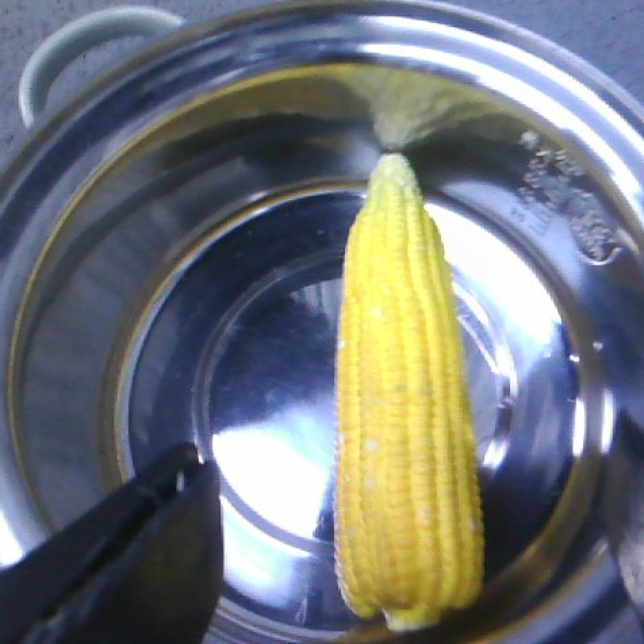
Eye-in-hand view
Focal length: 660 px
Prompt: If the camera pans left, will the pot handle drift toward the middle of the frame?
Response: yes

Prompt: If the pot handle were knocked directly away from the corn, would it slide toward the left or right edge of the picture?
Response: left

